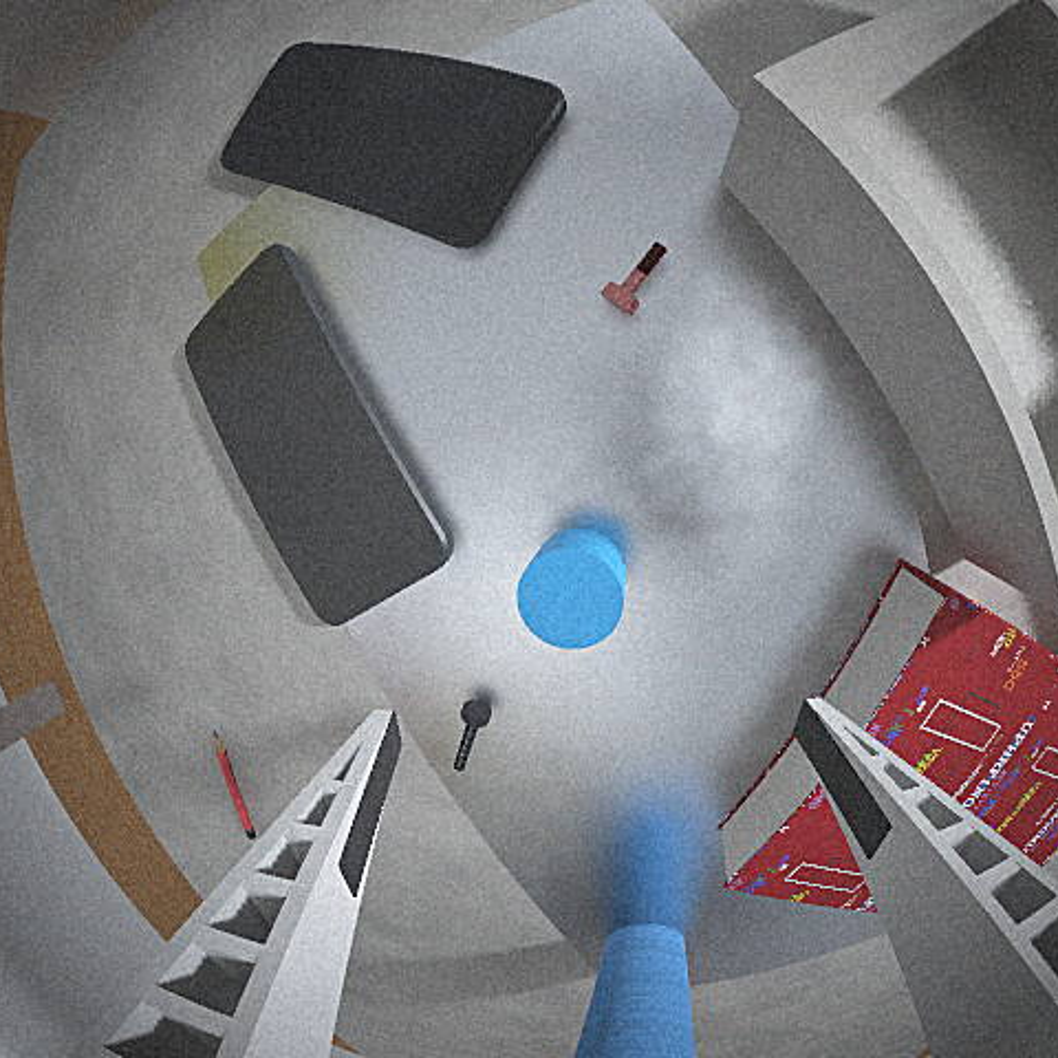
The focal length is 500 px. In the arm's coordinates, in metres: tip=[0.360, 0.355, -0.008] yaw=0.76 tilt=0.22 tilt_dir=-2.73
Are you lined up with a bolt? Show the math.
Bolt: at (474, 717)
Going straight down, the gripper lands at: (625, 591)
Offset right in the image ≈ -0.054 m
Offset up in the image ≈ -0.054 m
Image right, in the arm's axes = (cos(yaw), sin(yaw)) = (cos(0.76), sin(0.76)) = (0.725, 0.689)
Image up, in the arm's axes = (-sin(yaw), cos(yaw)) = (-0.689, 0.725)
Move = offset right · image right + offset up · image up = -0.054 · (0.725, 0.689) + (-0.054) · (-0.689, 0.725) = (-0.002, -0.076) m
Goal = tip + move = (0.360, 0.355) + (-0.002, -0.076) = (0.358, 0.279) m
Length of the move = √((-0.002)² + (-0.076)²) = 0.076 m
Lined up (within 0.02 m)? 0.076 ≥ 0.02, so no
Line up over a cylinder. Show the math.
Cylinder: at (574, 589)
Going straight down, the gripper lands at: (625, 591)
Offset right in the image ≈ -0.015 m
Offset up in the image ≈ 0.009 m
Image right, in the arm's axes = (cos(yaw), sin(yaw)) = (cos(0.76), sin(0.76)) = (0.725, 0.689)
Image up, in the arm's axes = (-sin(yaw), cos(yaw)) = (-0.689, 0.725)
Move = offset right · image right + offset up · image up = -0.015 · (0.725, 0.689) + 0.009 · (-0.689, 0.725) = (-0.017, -0.004) m
Goal = tip + move = (0.360, 0.355) + (-0.017, -0.004) = (0.343, 0.351) m
Length of the move = √((-0.017)² + (-0.004)²) = 0.017 m
Lined up before moving (within 0.02 m)? 0.017 < 0.02, so yes
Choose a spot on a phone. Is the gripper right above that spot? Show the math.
Phone: at (311, 444)
Going straight down, the gripper lands at: (625, 591)
Offset right in the image ≈ -0.116 m
Offset up in the image ≈ 0.051 m
Image right, in the arm's axes = (cos(yaw), sin(yaw)) = (cos(0.76), sin(0.76)) = (0.725, 0.689)
Image up, in the arm's axes = (-sin(yaw), cos(yaw)) = (-0.689, 0.725)
Move = offset right · image right + offset up · image up = -0.116 · (0.725, 0.689) + 0.051 · (-0.689, 0.725) = (-0.119, -0.043) m
Goal = tip + move = (0.360, 0.355) + (-0.119, -0.043) = (0.241, 0.312) m
Length of the move = √((-0.119)² + (-0.043)²) = 0.127 m
Lined up (within 0.02 m)? 0.127 ≥ 0.02, so no
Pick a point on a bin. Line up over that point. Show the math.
Bin: at (999, 270)
Going straight down, the gripper lands at: (625, 591)
Offset right in the image ≈ 0.143 m
Offset up in the image ≈ 0.129 m
Image right, in the arm's axes = (cos(yaw), sin(yaw)) = (cos(0.76), sin(0.76)) = (0.725, 0.689)
Image up, in the arm's axes = (-sin(yaw), cos(yaw)) = (-0.689, 0.725)
Move = offset right · image right + offset up · image up = 0.143 · (0.725, 0.689) + 0.129 · (-0.689, 0.725) = (0.015, 0.192) m
Goal = tip + move = (0.360, 0.355) + (0.015, 0.192) = (0.375, 0.547) m
Length of the move = √(0.015² + 0.192²) = 0.193 m
Lined up before moving (within 0.02 m)? 0.193 ≥ 0.02, so no
